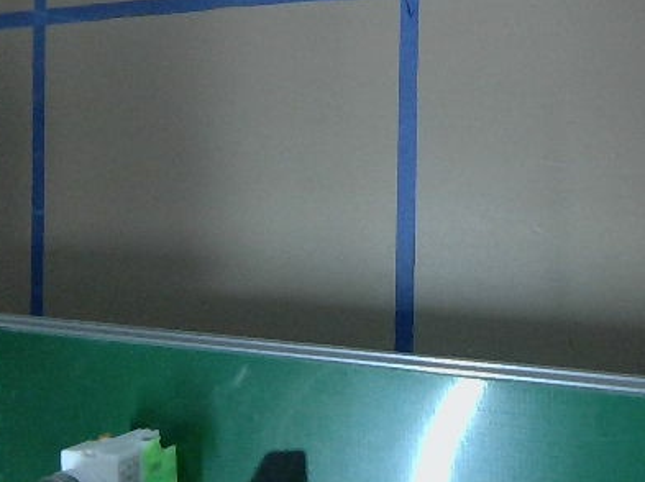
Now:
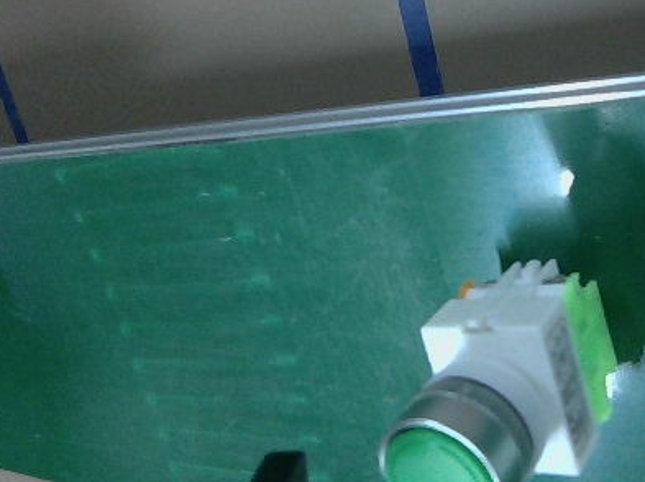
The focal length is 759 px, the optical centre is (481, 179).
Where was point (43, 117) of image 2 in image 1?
[62, 298]
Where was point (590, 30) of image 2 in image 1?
[523, 328]
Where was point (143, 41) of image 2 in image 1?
[183, 260]
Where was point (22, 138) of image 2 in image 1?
[36, 309]
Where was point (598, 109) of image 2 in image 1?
[529, 387]
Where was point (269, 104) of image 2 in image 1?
[273, 328]
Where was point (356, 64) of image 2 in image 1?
[352, 314]
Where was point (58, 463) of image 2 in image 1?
out of view
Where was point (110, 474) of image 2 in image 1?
out of view
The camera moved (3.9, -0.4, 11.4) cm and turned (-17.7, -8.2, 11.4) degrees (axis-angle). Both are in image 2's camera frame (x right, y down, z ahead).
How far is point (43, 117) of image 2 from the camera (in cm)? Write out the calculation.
Match in image 1: (62, 298)
Lens distortion: small
With the camera's turn undone = (62, 298) rotated by (17.7, 8.2, -11.4) degrees = (205, 127)
Parallax in x = 205 - 43 = 162 px
Pixels from centre = 205 - 481 = -276 px
Depth = (focal length · move right - pixels from centre · move ahead) / parallax = (759 · 3.9 - (-276) · 11.4) / 162 = (2960.1 - (-3146.4)) / 162 = 6106.5 / 162 = 37.7 cm
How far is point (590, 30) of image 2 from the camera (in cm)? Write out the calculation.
Match in image 1: (523, 328)
Lens distortion: small
With the camera's turn undone = (523, 328) rotated by (17.7, 8.2, -11.4) degrees = (638, 71)
Parallax in x = 638 - 590 = 48 px
Pixels from centre = 638 - 481 = 157 px
Depth = (focal length · move right - pixels from centre · move ahead) / parallax = (759 · 3.9 - 157 · 11.4) / 48 = (2960.1 - 1789.8) / 48 = 1170.3 / 48 = 24.4 cm
